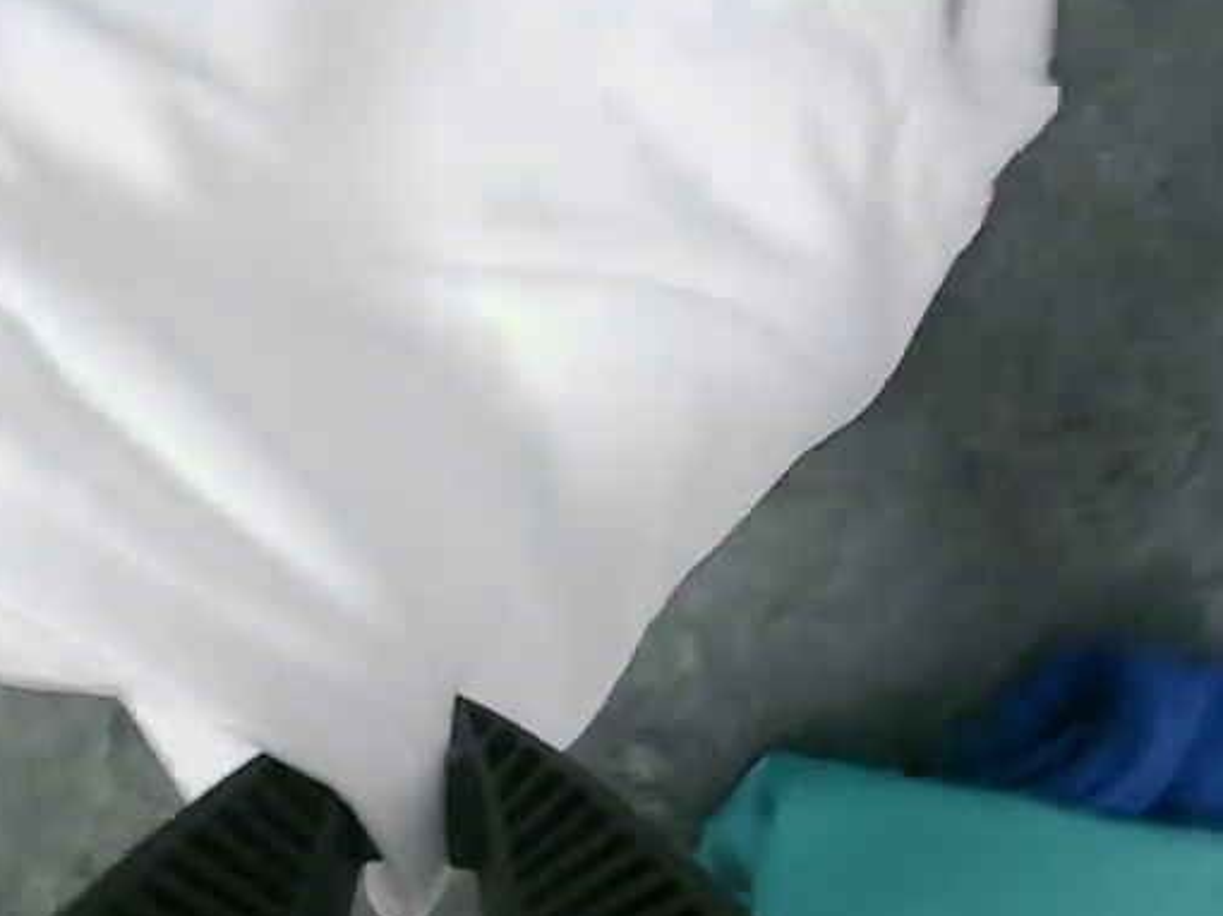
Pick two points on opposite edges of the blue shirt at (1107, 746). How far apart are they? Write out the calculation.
Physical size ≈ 3.3 cm
Endpoints: (1100, 814), (1120, 645)
Size in the image = √((1120 - 1100)² + (814 - 645)²) = 170 px
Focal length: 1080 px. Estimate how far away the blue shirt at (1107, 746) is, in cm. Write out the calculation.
Distance = focal length × physical size / size in the image = 1080 × 3.3 / 170 = 21.0 cm
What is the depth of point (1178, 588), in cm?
24.0
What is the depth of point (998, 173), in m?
0.21
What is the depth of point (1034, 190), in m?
0.21
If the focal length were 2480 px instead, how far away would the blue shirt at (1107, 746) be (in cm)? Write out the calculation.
Distance = focal length × physical size / size in the image = 2480 × 3.3 / 170 = 48.1 cm
